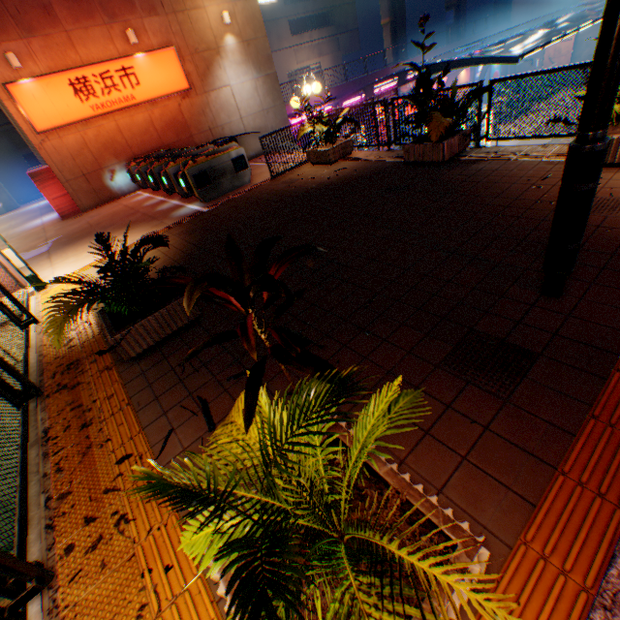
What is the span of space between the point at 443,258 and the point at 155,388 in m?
3.84

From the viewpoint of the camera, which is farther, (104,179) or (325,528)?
(104,179)

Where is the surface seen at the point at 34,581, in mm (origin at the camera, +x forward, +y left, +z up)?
(2068, 1839, -1813)

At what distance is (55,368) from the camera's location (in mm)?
4320

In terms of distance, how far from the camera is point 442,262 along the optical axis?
3.98 meters

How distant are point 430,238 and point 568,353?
2.44 metres

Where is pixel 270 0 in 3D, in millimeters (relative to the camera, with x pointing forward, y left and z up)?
(24719, 3128, 24680)

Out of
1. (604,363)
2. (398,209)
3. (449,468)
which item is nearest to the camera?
(449,468)

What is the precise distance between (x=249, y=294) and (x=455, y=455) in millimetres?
1857

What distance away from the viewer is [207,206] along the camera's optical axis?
9211mm

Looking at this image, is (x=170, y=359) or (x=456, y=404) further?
(x=170, y=359)

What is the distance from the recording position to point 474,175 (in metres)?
5.91

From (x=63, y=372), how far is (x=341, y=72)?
57843 mm

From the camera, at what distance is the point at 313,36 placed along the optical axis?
4303 cm

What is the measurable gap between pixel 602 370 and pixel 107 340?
5.68 m

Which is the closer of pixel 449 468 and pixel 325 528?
pixel 325 528

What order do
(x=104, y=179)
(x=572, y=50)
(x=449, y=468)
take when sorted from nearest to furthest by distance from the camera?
1. (x=449, y=468)
2. (x=104, y=179)
3. (x=572, y=50)

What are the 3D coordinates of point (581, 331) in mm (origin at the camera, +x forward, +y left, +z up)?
(2656, -2328, -187)

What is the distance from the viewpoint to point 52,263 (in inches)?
340

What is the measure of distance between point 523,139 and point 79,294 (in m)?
8.45

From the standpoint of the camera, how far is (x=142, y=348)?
395 centimetres

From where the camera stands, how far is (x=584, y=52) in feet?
109

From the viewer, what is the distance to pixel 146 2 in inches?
508
